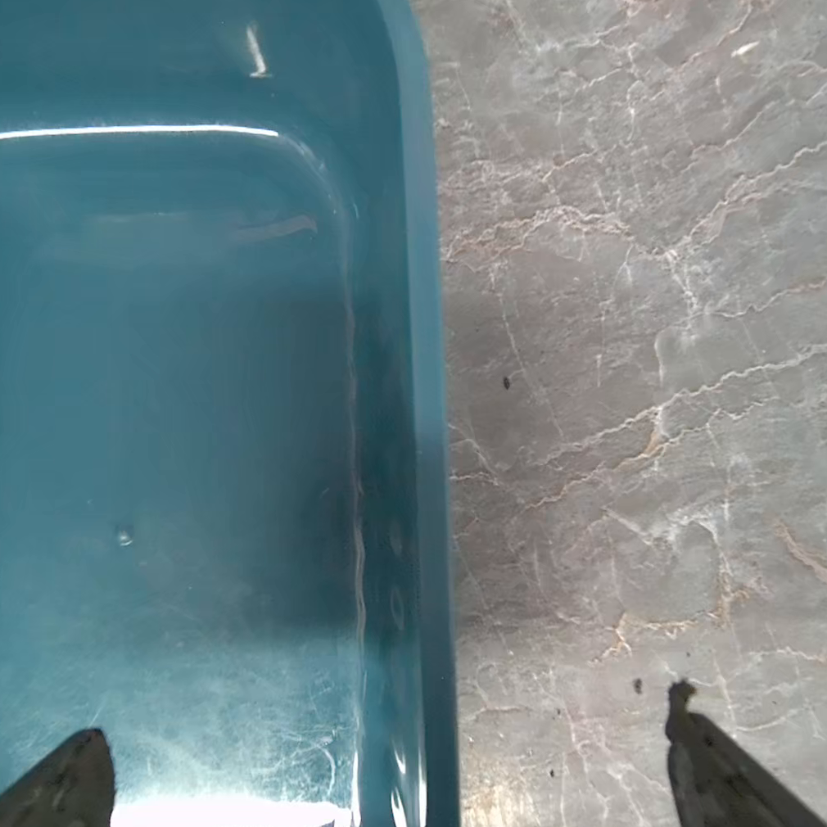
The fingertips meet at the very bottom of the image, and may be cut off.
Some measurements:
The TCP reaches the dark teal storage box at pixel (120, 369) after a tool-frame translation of 77 millimetres to the left, 40 millimetres up and 90 millimetres forward.
